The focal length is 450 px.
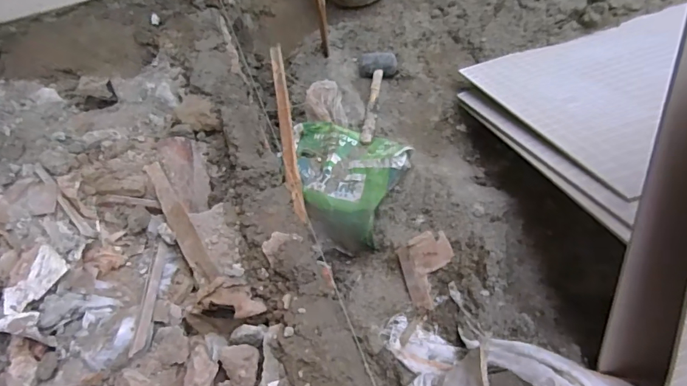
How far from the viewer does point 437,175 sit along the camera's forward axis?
912 mm

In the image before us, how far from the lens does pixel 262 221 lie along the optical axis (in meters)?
0.830

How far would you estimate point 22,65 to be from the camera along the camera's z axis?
1070 mm

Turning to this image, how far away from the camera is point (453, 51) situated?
3.834ft

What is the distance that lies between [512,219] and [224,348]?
56.3cm

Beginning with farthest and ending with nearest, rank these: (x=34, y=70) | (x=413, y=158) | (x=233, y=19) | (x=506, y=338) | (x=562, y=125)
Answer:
1. (x=233, y=19)
2. (x=34, y=70)
3. (x=413, y=158)
4. (x=562, y=125)
5. (x=506, y=338)

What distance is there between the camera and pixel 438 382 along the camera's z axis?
28.90 inches

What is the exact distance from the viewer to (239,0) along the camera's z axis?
1248mm

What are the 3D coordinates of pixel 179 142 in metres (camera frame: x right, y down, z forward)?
(-0.339, -0.105, 0.925)

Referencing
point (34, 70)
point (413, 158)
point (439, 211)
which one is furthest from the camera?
point (34, 70)

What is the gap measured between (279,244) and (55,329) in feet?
1.286

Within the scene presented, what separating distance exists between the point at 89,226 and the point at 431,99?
0.808 meters

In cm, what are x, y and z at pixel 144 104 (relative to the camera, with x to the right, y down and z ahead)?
(-45.9, -20.5, 103.0)

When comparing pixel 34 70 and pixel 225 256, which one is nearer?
pixel 225 256

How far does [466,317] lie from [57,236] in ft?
2.501

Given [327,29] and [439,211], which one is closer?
[439,211]

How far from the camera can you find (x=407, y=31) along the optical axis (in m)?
1.200

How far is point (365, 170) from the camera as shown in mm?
933

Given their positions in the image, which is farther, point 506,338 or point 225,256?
point 225,256

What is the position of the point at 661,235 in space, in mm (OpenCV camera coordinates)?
(353, 47, 494)

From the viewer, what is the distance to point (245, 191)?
0.858 m

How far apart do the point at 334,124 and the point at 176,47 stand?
0.427 m

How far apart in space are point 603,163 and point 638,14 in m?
0.658
